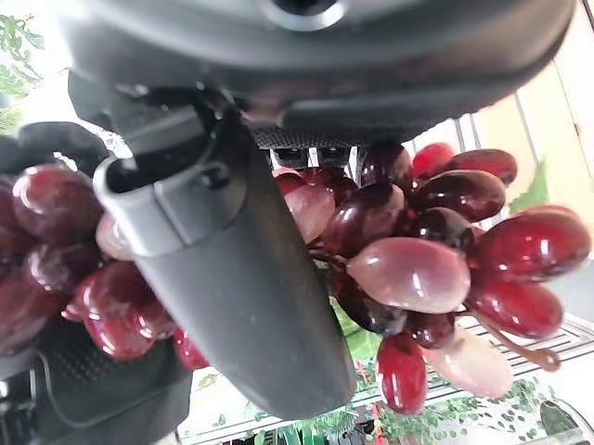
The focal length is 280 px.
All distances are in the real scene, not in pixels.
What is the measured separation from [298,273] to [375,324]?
0.121ft

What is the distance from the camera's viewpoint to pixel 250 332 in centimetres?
6.5

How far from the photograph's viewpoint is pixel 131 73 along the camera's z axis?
0.152 feet

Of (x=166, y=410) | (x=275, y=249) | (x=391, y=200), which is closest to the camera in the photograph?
(x=275, y=249)

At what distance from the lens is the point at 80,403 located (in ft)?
0.364

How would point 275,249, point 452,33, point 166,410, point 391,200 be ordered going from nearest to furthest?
1. point 452,33
2. point 275,249
3. point 391,200
4. point 166,410

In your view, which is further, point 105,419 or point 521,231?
point 105,419

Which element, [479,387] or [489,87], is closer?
[489,87]

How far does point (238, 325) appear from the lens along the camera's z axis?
64 mm

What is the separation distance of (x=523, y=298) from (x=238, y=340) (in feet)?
0.265

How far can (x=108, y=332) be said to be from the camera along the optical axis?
3.57 inches

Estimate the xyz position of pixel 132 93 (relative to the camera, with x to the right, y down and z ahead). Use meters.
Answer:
(-0.029, -0.025, 0.050)

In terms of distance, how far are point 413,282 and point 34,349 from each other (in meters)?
0.142

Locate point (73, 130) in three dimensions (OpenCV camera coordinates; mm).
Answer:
(-104, -47, 130)

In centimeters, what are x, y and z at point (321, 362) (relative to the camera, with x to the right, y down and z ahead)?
(0.7, 3.7, 7.7)

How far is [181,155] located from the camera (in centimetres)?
5.3

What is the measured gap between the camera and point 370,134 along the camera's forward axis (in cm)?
7.7

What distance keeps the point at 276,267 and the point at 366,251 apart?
3.3 centimetres

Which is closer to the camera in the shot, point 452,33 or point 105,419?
point 452,33

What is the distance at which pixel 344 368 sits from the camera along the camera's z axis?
0.283ft

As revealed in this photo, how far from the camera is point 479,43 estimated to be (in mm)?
42

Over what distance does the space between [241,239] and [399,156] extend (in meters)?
0.069

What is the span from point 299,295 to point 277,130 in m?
0.041
